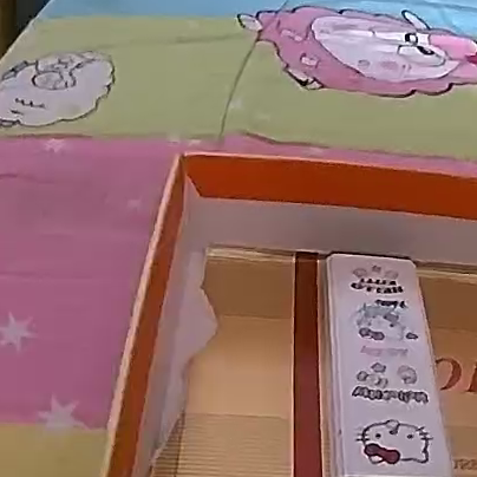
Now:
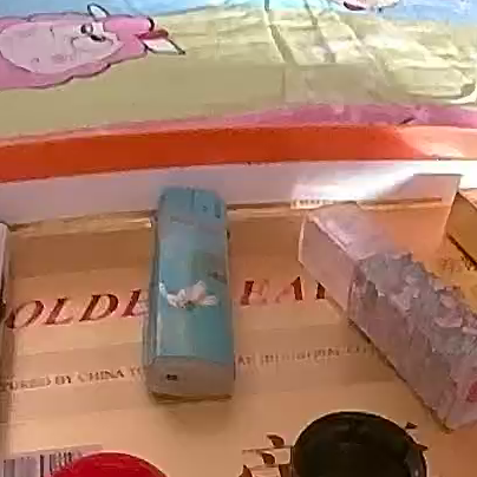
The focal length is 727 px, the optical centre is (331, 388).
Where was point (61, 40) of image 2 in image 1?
[387, 45]
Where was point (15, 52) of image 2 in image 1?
[339, 48]
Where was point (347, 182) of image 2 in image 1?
out of view
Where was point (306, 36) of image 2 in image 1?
out of view
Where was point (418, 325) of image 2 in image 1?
out of view
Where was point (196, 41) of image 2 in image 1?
out of view
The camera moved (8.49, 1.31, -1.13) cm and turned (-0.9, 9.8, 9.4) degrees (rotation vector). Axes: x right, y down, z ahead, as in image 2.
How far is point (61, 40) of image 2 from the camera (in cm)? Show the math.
Match in image 1: (387, 45)
Lens distortion: too large to triangulate
Depth ≈ 33.1 cm
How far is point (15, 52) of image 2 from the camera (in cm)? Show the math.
Match in image 1: (339, 48)
Lens distortion: too large to triangulate
Depth ≈ 31.7 cm
